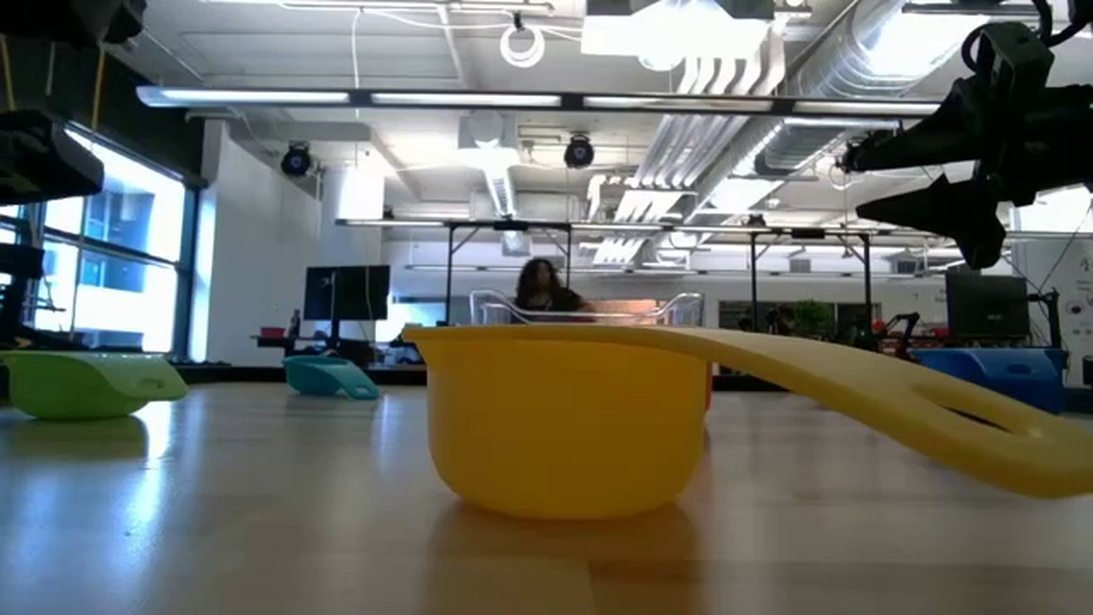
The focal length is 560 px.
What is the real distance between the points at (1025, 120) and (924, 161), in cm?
5.6
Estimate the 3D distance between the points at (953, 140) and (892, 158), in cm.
3.6
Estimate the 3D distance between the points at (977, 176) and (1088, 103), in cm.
7.0
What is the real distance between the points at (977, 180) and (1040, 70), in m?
0.106
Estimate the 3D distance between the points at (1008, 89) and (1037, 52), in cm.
2.4
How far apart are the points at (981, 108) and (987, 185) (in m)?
0.073
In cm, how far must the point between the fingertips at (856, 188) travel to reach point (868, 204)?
2.4
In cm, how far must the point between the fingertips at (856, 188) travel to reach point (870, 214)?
2.5
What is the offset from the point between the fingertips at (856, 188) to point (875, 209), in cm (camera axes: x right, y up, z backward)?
2.0, -1.5, -0.8
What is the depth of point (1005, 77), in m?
0.325
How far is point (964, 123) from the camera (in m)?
0.372
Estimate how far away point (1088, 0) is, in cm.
37.7
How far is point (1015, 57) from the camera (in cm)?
32.7
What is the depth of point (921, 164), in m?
0.388
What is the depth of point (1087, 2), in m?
0.380
